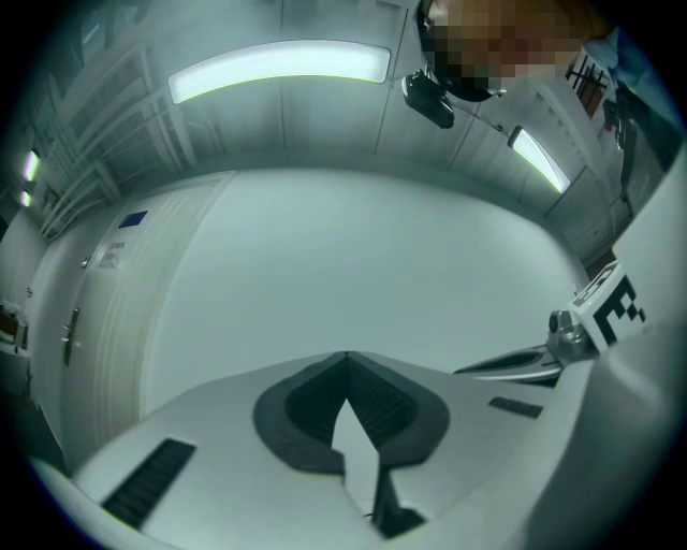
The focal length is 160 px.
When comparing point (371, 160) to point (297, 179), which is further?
point (371, 160)

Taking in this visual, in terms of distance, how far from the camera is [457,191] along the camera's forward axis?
95.2cm

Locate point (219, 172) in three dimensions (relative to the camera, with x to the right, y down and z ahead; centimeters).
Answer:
(-74.7, -60.4, 72.7)

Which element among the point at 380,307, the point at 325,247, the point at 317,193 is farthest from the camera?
the point at 317,193

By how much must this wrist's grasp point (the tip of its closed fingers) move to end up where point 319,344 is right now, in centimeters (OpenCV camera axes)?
(-7.1, 12.0, 26.6)

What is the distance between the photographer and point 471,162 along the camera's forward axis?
104.2 cm

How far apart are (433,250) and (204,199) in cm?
105.9

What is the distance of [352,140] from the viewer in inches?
38.19

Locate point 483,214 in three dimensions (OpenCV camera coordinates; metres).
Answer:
(0.939, -0.403, 0.865)

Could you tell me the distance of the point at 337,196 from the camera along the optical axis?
688 millimetres

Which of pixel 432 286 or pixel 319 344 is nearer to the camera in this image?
pixel 319 344

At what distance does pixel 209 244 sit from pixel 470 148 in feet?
6.05

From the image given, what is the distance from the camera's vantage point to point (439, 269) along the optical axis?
0.55 meters

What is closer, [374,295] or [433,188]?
[374,295]

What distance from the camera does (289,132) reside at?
87.8 cm

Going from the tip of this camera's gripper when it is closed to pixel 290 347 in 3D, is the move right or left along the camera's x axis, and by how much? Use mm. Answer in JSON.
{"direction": "left", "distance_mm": 141}

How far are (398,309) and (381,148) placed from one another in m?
1.20

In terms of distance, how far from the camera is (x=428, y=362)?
1.244 feet

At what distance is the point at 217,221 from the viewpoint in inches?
20.94

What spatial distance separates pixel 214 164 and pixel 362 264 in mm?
1192

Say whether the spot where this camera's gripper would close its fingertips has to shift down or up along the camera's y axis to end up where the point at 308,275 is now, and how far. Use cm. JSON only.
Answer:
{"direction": "up", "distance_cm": 4.8}

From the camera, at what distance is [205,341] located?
0.33m

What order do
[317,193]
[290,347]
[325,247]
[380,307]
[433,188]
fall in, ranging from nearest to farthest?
[290,347]
[380,307]
[325,247]
[317,193]
[433,188]

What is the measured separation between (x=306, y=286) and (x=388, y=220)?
1.419 ft

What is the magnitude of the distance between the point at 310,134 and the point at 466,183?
1.31 meters

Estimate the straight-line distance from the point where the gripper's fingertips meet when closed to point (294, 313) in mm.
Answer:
333

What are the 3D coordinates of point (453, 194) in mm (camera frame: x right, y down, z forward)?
(727, -529, 906)
